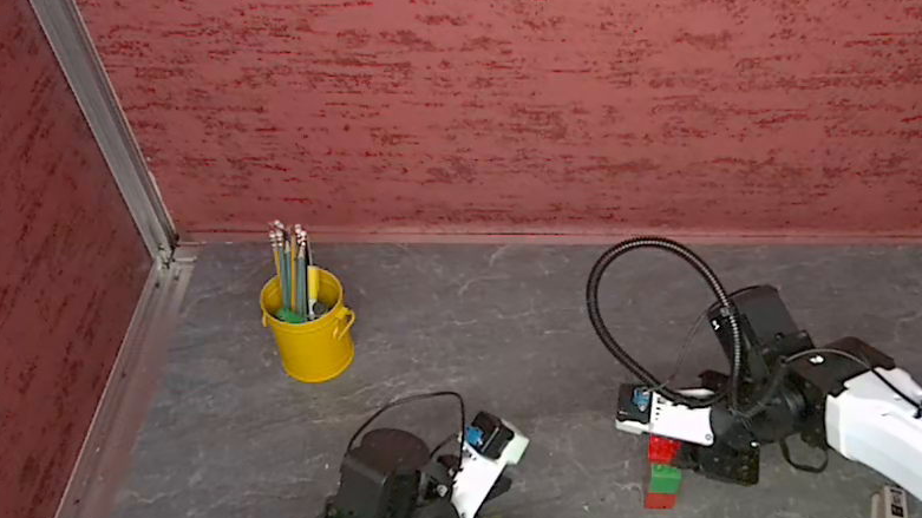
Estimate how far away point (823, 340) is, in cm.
113.0
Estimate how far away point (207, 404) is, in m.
1.056
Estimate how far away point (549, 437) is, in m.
1.029
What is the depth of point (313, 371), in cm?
107.6
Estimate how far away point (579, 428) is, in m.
1.038
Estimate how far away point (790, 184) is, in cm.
117.8
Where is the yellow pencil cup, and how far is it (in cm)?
(316, 334), 100.9 cm
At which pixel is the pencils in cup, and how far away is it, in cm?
(293, 269), 100.7 cm
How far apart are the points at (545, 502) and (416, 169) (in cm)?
48.4
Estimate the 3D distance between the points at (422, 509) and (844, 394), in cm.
36.6
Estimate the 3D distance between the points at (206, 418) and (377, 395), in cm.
20.8
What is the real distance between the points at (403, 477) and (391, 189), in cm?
59.8
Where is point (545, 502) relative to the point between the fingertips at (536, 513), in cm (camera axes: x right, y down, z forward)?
1.1, 1.7, 13.4
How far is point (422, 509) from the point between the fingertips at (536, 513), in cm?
13.9
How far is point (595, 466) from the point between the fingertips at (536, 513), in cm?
18.2
